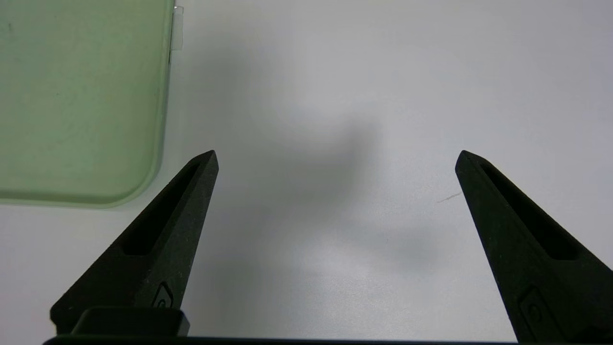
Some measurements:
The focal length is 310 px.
**How far is the green tray near (72, 95) from where the picture was taken?
[a] 20.8 cm [b] 37.8 cm [c] 68.6 cm**
a

**From this vantage point, how far off is pixel (528, 231)?
[a] 4.6 cm [b] 13.0 cm [c] 21.7 cm [d] 7.7 cm**
d

**Looking at this photo, would you say pixel (291, 250) is nearer to the camera than pixel (150, 285)?
[a] No [b] Yes**
a

**From the green tray near (72, 95), how far is pixel (528, 231)?
[a] 50.0 cm [b] 26.1 cm**
b

